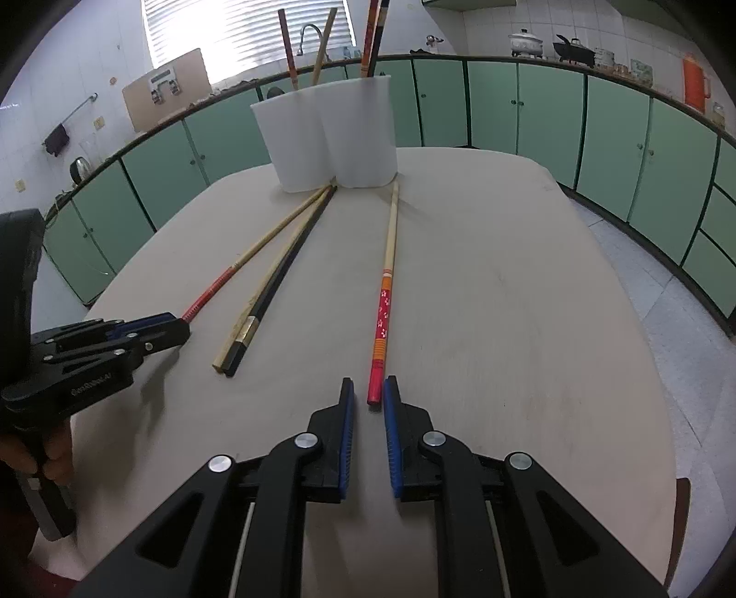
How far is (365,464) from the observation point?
0.103 metres

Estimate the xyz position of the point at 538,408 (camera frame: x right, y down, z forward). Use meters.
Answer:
(0.075, 0.042, 0.104)

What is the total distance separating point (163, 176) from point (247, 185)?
134.1 cm

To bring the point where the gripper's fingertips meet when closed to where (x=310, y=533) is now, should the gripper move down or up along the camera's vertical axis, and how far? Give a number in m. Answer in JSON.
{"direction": "down", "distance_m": 0.050}

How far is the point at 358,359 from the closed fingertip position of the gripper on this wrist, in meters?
0.018

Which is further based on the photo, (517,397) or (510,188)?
(510,188)

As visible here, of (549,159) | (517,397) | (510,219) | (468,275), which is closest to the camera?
(517,397)

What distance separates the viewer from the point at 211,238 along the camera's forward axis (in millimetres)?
279

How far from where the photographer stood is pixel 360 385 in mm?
129

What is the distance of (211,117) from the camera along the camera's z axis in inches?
41.68

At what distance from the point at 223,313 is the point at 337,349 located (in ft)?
0.312

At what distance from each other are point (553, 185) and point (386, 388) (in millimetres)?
302

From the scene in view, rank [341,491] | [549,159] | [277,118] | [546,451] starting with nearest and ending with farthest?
[341,491] < [546,451] < [277,118] < [549,159]

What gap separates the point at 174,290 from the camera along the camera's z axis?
220 mm

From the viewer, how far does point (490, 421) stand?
0.347ft

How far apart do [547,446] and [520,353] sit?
0.160ft

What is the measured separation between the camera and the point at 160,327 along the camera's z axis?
5.77 inches

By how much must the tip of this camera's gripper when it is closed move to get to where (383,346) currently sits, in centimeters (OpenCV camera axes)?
(0.7, -2.0, 0.9)

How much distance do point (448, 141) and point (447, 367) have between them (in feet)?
6.877

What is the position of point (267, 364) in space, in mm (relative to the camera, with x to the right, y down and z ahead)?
(-55, 28, 146)

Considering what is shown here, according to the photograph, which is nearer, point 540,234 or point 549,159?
point 540,234

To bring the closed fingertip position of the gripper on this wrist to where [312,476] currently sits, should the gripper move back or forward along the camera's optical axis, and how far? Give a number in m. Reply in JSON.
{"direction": "back", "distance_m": 0.062}

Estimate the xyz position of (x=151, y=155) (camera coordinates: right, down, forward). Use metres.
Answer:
(-1.189, -0.865, 1.021)

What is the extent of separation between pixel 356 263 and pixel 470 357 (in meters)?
0.102

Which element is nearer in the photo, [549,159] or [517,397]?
[517,397]

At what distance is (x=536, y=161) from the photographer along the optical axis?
131.1cm

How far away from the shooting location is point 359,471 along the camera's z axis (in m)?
0.101
